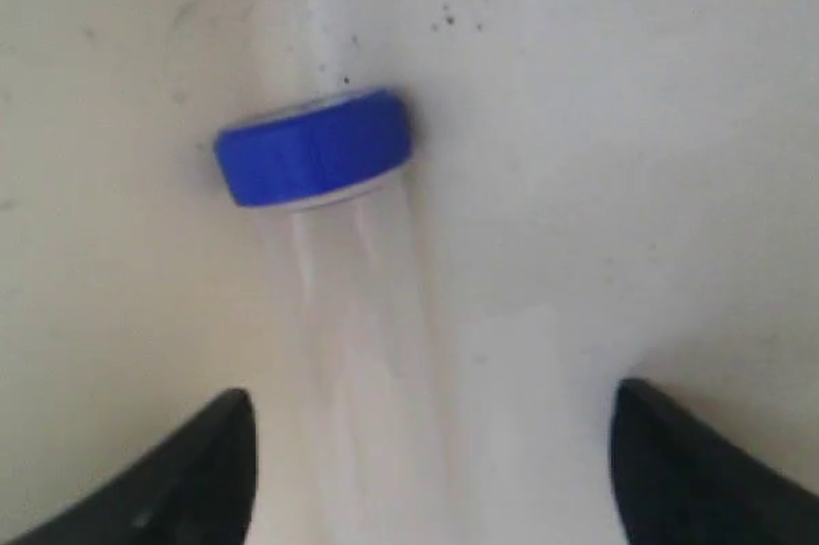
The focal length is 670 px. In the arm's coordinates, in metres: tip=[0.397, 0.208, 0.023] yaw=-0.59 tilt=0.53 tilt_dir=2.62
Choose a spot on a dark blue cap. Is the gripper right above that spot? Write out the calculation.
Dark blue cap: at (316, 148)
Spot straight below the gripper: (474, 387)
Offset right in the image ≈ -0.016 m
Offset up in the image ≈ 0.051 m
Image right, in the arm's axes = (cos(yaw), sin(yaw)) = (cos(-0.59), sin(-0.59)) = (0.831, -0.556)
Image up, in the arm's axes = (-sin(yaw), cos(yaw)) = (0.556, 0.831)
Move = offset right × image right + offset up × image up = -0.016 × (0.831, -0.556) + 0.051 × (0.556, 0.831) = (0.015, 0.051) m
New position = tip + move = (0.397, 0.208) + (0.015, 0.051) = (0.412, 0.259) m
Length of the move = √(0.015² + 0.051²) = 0.053 m
Lined up (within 0.02 m)? 0.053 ≥ 0.02, so no
